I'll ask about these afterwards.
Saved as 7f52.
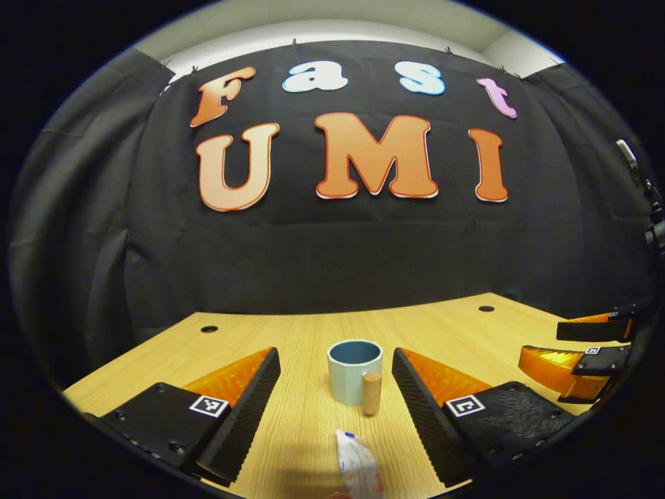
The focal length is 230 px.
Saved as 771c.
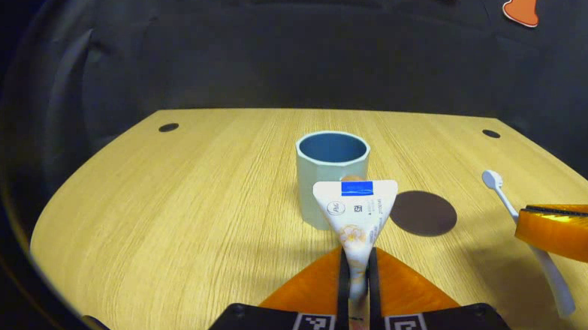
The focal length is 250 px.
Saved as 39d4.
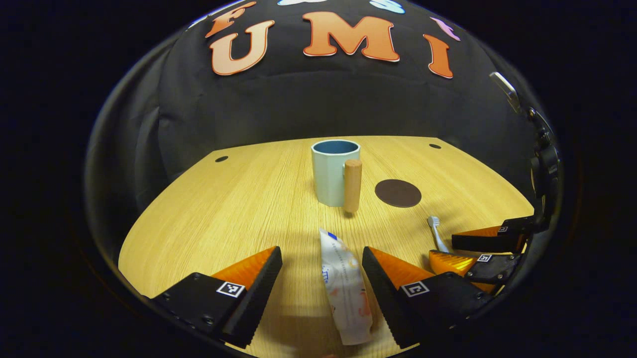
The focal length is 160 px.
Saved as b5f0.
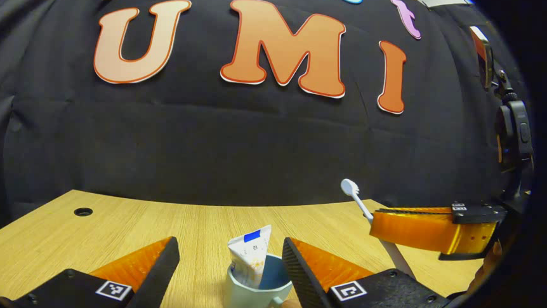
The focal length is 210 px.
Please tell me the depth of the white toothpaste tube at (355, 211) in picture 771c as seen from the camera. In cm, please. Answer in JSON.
{"result_cm": 13.5}
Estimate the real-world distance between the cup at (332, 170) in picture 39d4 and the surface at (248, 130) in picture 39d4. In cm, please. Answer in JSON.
{"result_cm": 55.5}
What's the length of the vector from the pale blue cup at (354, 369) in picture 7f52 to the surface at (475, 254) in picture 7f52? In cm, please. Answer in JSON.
{"result_cm": 64.7}
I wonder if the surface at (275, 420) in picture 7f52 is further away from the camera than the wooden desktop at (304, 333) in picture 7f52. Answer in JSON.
{"result": false}
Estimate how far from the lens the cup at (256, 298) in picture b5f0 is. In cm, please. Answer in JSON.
{"result_cm": 17.3}
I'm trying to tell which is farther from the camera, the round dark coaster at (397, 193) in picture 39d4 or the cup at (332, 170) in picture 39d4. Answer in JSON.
{"result": "round dark coaster"}
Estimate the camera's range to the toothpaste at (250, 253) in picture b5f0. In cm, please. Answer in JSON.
{"result_cm": 17.5}
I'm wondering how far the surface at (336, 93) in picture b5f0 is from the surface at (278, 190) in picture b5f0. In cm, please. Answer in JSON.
{"result_cm": 39.4}
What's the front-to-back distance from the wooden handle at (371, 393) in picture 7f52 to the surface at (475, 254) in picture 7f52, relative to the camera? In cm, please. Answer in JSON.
{"result_cm": 44.0}
